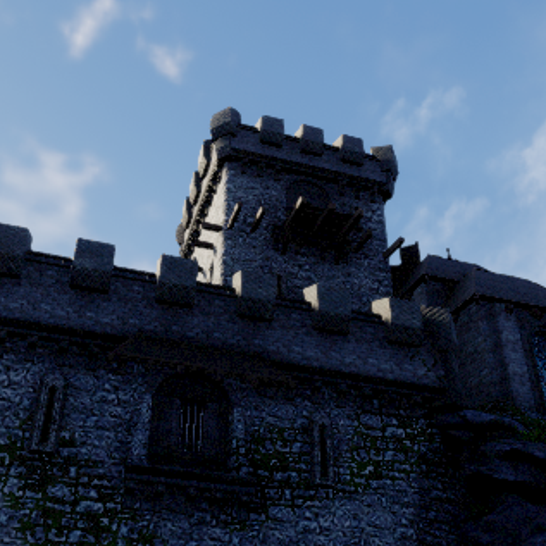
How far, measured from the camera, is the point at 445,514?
1896 centimetres

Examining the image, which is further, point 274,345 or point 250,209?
point 250,209

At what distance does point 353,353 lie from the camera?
829 inches

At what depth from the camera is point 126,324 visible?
18.4 m

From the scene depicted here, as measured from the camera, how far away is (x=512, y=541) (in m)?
18.4

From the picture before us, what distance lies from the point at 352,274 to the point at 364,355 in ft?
35.4

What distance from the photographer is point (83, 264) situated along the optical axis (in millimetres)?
18546

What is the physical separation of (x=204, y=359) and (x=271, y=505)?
5.29m

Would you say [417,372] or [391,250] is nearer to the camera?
[417,372]

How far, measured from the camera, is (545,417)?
22.5 m

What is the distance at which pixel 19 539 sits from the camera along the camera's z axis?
1380 cm

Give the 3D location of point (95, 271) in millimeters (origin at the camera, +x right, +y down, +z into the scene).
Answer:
(-6103, -69, 18606)

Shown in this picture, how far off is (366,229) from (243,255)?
26.5 feet

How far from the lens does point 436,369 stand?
2202cm

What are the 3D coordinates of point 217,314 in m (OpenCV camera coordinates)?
(-2.03, 1.52, 19.94)

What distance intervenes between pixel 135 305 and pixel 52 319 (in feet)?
9.43

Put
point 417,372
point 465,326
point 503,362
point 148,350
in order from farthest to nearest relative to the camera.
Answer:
point 465,326, point 503,362, point 417,372, point 148,350

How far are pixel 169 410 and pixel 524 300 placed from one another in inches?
651

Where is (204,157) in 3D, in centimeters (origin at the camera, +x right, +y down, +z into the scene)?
(-437, -683, 3521)

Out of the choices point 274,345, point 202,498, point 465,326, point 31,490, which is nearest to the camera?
point 31,490

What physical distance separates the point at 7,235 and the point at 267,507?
12.6 m

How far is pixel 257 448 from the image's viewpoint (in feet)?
58.9

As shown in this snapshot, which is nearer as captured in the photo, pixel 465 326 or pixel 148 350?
pixel 148 350
